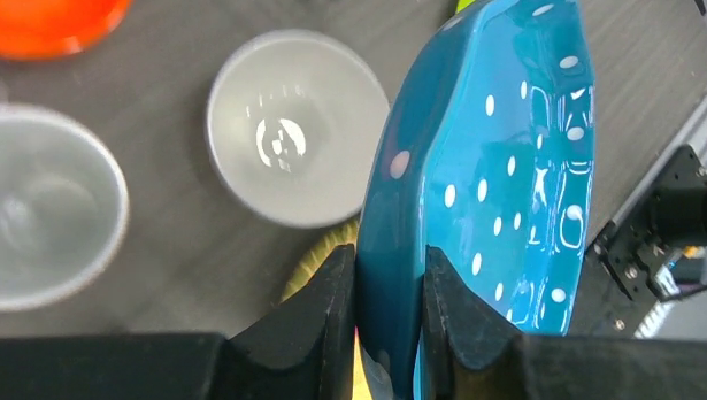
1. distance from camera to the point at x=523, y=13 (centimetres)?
18.3 centimetres
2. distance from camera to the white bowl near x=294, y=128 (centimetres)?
34.6 centimetres
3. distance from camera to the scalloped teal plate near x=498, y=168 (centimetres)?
19.9 centimetres
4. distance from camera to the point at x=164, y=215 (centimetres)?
33.2 centimetres
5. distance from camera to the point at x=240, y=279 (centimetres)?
34.8 centimetres
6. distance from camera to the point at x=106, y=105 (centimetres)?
32.3 centimetres
